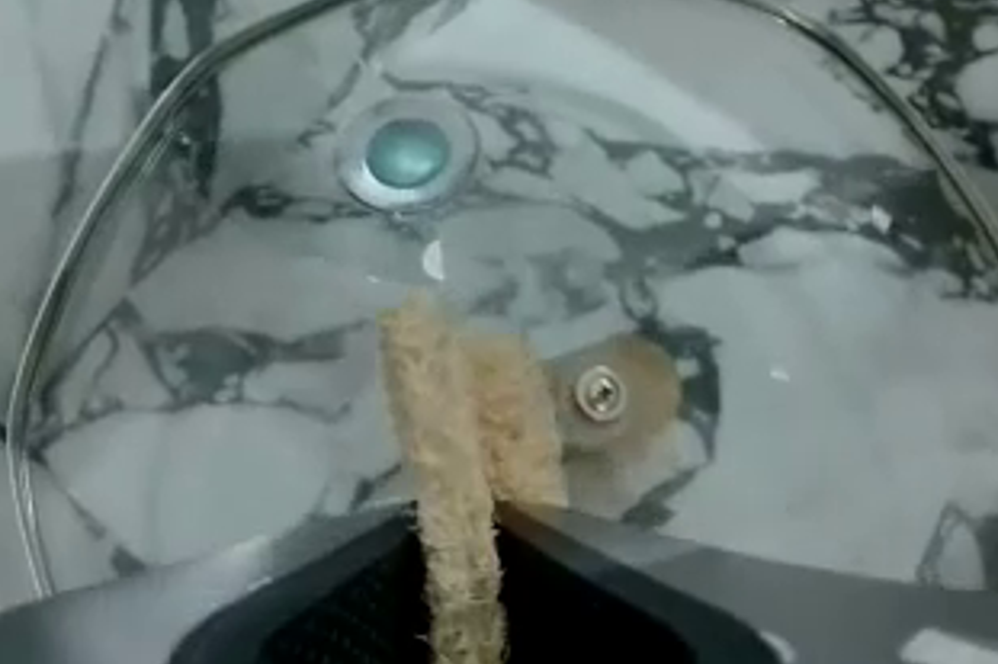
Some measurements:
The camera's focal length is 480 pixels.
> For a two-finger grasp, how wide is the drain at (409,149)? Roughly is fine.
I'd say 6cm.
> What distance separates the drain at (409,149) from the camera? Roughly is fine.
20cm from the camera.
